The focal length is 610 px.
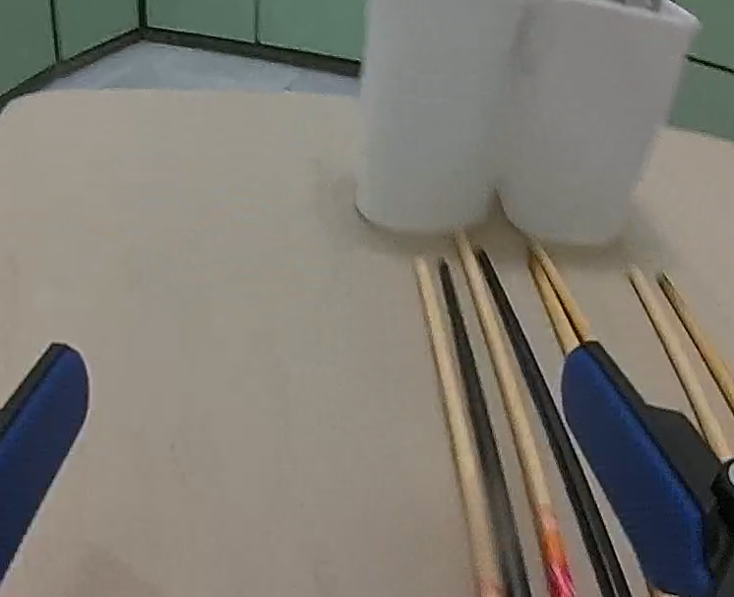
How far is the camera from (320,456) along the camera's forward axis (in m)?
0.19

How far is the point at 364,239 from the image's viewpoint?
0.904 feet

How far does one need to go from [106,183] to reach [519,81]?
210 millimetres

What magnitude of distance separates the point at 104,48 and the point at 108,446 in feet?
6.30

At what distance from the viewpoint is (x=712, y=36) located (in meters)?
1.31

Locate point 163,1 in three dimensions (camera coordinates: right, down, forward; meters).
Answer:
(-0.689, -0.988, 1.783)

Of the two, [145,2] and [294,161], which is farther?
[145,2]

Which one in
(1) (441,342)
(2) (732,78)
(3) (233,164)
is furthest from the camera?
(2) (732,78)

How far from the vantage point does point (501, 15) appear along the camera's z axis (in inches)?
8.35

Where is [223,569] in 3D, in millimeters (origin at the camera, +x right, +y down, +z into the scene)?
(-38, 77, 153)

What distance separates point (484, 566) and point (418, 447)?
0.154 ft

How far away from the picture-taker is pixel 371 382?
21.2cm

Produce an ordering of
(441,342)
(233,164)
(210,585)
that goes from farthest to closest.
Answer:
1. (233,164)
2. (441,342)
3. (210,585)

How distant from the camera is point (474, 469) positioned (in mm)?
187

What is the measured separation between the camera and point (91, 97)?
366mm

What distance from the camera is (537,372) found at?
221 millimetres

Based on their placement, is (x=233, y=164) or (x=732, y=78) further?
(x=732, y=78)

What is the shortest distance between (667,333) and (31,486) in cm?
24.3

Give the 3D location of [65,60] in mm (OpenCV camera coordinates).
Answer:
(-909, -687, 1551)

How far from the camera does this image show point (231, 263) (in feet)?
0.83

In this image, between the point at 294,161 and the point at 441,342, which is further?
the point at 294,161

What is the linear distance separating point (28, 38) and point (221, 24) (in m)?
0.66

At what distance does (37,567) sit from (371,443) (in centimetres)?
11.0
